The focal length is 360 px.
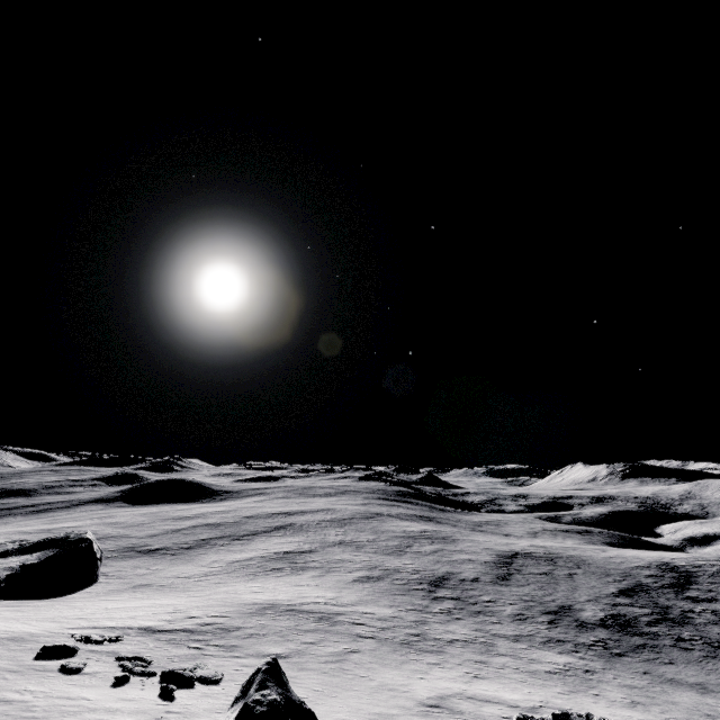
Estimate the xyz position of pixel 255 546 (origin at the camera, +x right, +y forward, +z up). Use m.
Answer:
(-16.79, 58.09, -30.05)

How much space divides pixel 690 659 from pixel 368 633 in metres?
23.1

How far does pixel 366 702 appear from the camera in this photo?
45.9 ft

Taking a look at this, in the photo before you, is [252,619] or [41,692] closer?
[41,692]

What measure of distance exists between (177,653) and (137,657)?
2.07m

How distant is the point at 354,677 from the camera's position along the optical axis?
16547 millimetres

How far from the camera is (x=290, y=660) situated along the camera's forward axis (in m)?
17.7

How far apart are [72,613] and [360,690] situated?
66.9ft

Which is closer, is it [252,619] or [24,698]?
[24,698]

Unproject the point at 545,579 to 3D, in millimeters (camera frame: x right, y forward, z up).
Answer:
(20868, 40594, -24800)

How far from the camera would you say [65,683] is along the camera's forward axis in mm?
12000

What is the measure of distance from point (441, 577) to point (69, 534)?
147 feet

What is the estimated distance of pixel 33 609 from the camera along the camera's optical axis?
81.6 feet

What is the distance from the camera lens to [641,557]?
51.0 meters

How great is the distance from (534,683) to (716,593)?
3401 cm

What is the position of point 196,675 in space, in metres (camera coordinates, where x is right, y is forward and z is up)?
(-6.45, 14.19, -12.44)

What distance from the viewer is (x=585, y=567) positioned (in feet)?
149

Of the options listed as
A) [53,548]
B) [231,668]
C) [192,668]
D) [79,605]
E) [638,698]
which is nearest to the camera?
[192,668]

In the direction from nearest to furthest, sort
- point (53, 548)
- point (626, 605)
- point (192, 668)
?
point (192, 668), point (626, 605), point (53, 548)

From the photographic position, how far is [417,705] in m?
14.4

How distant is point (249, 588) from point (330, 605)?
10.1 metres

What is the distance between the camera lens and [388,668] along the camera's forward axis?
1817 centimetres

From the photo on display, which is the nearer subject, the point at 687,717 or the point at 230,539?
the point at 687,717
